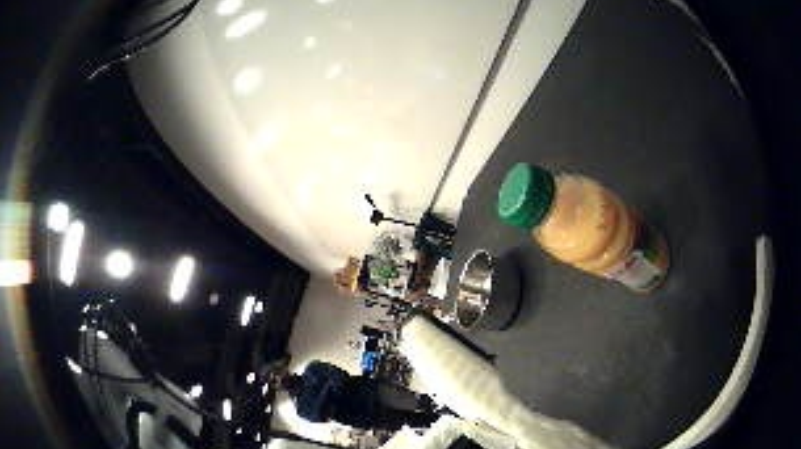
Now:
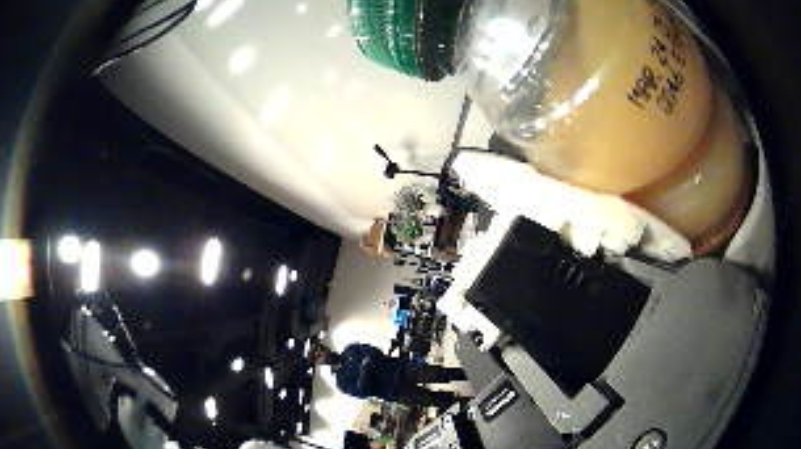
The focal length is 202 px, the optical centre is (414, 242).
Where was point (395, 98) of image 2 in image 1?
[390, 157]
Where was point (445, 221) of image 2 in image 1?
[419, 266]
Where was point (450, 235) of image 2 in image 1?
[424, 277]
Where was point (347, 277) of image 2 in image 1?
[313, 317]
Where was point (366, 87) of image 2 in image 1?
[367, 144]
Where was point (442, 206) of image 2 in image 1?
[417, 251]
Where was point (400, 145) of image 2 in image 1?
[386, 196]
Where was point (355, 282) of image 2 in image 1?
[321, 321]
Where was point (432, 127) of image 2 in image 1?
[415, 179]
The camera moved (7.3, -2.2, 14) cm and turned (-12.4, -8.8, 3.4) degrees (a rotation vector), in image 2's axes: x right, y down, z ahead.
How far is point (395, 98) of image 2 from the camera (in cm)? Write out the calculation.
In image 1: (390, 157)
Lens distortion: too large to triangulate
Depth by eye ≈ 78.3 cm
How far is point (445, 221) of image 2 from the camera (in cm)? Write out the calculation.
In image 1: (419, 266)
Lens distortion: small
Corrected for the turn = (419, 266) rotated by (12.4, 8.8, -3.4) degrees = (451, 221)
Disparity in x = 451 - 445 = 6 px, too small to triangulate
Depth by eye ≈ 158.3 cm
